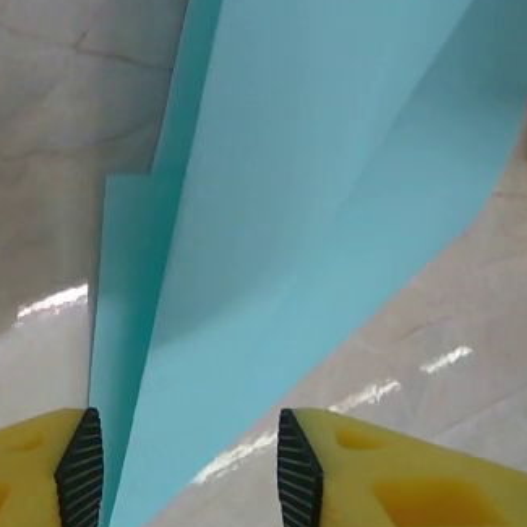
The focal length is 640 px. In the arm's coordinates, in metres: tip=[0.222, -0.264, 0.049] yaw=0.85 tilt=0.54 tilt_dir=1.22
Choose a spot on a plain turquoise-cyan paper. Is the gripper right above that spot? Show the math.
Plain turquoise-cyan paper: at (360, 44)
Spot straight below the gripper: (103, 346)
Gap right in the image ≈ 0.054 m
Gap up in the image ≈ 0.054 m
Image right, in the arm's axes = (cos(yaw), sin(yaw)) = (cos(0.85), sin(0.85)) = (0.660, 0.751)
Image up, in the arm's axes = (-sin(yaw), cos(yaw)) = (-0.751, 0.660)
Move = gap right × image right + gap up × image up = 0.054 × (0.660, 0.751) + 0.054 × (-0.751, 0.660) = (-0.005, 0.076) m
Goal = tip + move = (0.222, -0.264) + (-0.005, 0.076) = (0.217, -0.188) m
Distance to move = √((-0.005)² + 0.076²) = 0.076 m
Lined up (within 0.02 m)? 0.076 ≥ 0.02, so no
